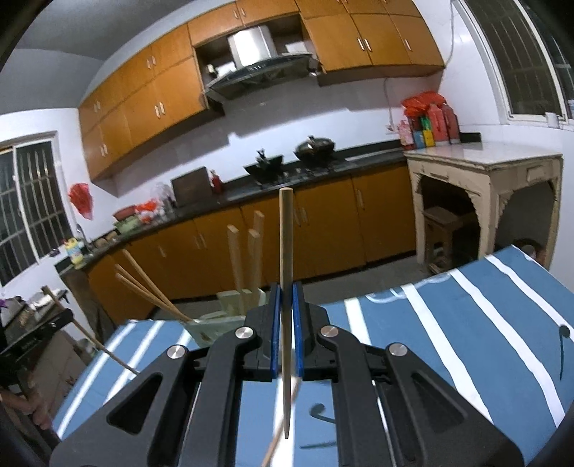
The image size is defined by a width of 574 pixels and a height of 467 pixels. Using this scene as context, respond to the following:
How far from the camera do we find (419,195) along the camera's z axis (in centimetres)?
122.1

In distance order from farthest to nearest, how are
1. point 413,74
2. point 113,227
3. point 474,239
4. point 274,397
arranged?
point 113,227 > point 413,74 > point 474,239 > point 274,397

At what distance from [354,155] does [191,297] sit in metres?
1.902

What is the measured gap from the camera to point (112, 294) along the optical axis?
4.287 feet

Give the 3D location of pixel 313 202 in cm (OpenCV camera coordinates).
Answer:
(17.4, -19.9, 140.6)

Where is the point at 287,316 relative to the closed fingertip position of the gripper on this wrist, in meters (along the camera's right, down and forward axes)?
(-0.001, 0.009, -0.013)

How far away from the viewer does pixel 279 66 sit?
4.100 feet

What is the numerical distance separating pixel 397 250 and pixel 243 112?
1715mm

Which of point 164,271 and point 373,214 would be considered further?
point 164,271

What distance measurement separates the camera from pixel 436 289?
0.379 m

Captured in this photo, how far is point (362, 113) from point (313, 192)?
969 millimetres

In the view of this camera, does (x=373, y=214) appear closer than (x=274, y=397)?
No

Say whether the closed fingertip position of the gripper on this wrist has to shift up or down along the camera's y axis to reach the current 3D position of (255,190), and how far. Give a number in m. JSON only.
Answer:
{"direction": "up", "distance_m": 0.322}

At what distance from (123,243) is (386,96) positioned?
2669 mm

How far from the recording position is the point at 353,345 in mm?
70

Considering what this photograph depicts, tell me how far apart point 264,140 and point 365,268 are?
1.351 meters

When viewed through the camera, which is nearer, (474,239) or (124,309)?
(474,239)

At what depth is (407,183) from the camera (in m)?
1.297

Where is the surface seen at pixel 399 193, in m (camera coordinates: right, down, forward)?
(0.752, -0.263, 1.331)

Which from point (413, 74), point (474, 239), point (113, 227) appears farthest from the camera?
point (113, 227)

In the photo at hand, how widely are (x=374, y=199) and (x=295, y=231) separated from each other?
0.569 m

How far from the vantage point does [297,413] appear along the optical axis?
238 mm

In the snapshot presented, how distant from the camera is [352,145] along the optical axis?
1.762 m

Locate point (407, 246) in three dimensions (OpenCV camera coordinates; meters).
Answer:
(0.900, 0.097, 1.477)

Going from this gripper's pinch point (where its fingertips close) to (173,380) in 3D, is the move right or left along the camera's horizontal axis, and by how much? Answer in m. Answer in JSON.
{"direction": "left", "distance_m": 0.036}

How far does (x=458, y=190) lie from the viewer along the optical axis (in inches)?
48.23

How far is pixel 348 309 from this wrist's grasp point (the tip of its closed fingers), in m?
0.341
